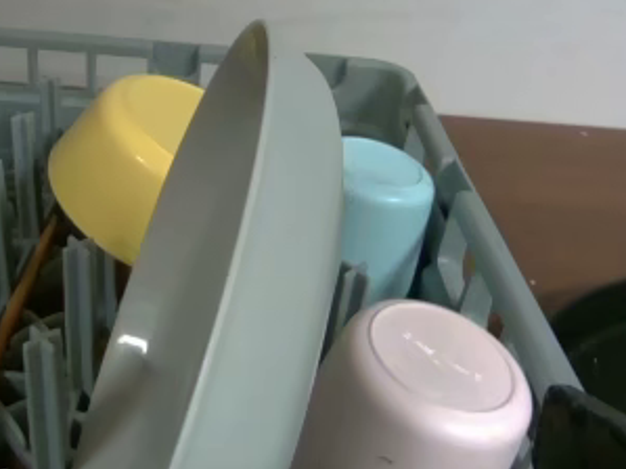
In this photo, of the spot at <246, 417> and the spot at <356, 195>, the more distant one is the spot at <356, 195>.
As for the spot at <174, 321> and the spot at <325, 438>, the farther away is the spot at <174, 321>.
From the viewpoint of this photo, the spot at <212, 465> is 9.5 cm away.
